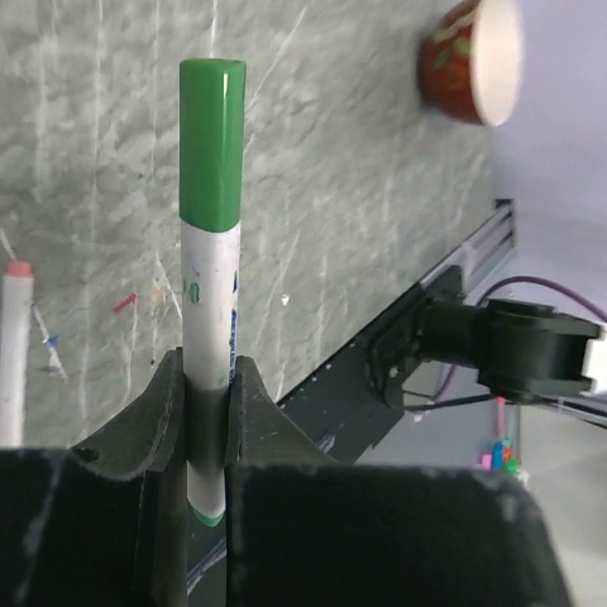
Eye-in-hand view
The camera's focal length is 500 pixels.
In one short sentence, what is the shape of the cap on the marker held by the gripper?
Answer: The cap is cylindrical.
What's the span of the green cap at (213, 141) along its longest direction, in mm? A rough figure will do. Number only.
Answer: 30
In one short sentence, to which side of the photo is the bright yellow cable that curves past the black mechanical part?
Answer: The cable curving past the black part on the right side is purple, not yellow.
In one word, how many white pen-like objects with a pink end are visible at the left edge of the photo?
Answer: One
